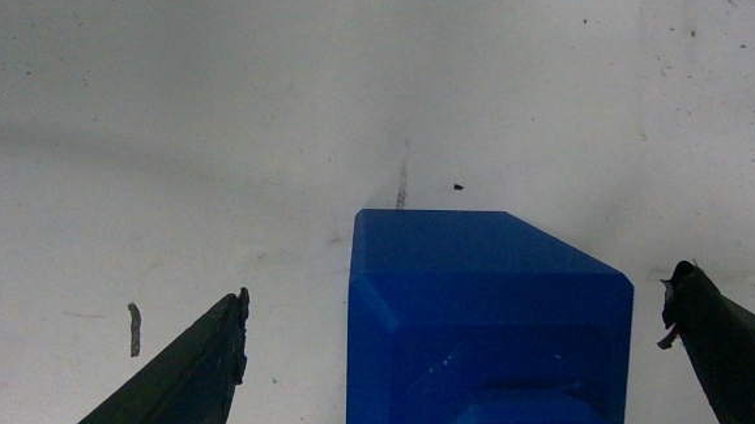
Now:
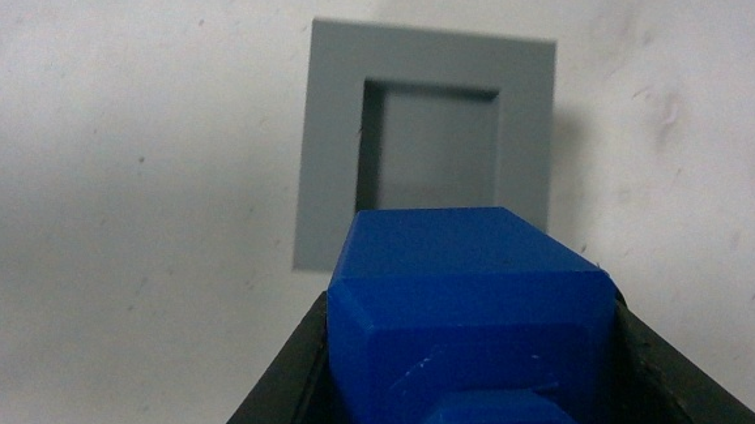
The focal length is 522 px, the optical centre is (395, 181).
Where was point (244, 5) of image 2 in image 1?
out of view
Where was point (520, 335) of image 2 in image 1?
on the gripper
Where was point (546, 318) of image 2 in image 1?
on the gripper
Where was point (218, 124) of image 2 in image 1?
out of view
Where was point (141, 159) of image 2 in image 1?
out of view
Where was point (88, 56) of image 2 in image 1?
out of view
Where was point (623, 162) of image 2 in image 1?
out of view
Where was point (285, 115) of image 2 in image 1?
out of view
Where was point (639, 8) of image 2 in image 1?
out of view
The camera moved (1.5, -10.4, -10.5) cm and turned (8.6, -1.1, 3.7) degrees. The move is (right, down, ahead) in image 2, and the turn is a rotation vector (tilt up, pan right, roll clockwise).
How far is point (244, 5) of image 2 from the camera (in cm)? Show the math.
Match in image 1: out of view, so can't triangulate
Depth ≈ 26.5 cm
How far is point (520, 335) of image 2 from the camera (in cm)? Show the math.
Match in image 1: it moves with the camera, so can't triangulate
Depth ≈ 7.2 cm
